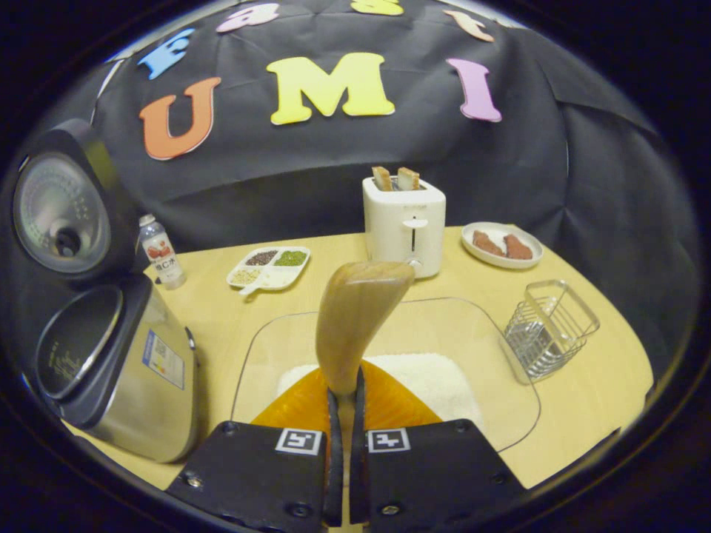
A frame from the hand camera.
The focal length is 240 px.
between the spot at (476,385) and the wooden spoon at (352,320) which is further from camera the spot at (476,385)
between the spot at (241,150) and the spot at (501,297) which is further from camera the spot at (241,150)
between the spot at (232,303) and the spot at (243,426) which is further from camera the spot at (232,303)
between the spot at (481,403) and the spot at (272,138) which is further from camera the spot at (272,138)
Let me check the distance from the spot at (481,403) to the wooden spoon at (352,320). 22.3 cm
